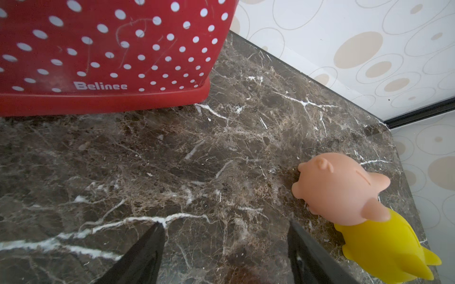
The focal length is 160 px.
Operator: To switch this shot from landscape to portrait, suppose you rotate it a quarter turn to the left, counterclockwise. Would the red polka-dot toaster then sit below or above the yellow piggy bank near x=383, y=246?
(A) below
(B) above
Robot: (A) below
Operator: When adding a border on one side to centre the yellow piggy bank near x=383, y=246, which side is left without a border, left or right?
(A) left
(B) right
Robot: (A) left
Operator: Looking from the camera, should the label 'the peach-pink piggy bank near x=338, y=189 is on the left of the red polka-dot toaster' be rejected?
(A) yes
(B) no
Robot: (A) yes
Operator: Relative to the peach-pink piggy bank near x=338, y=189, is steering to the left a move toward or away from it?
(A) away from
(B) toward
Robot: (A) away from
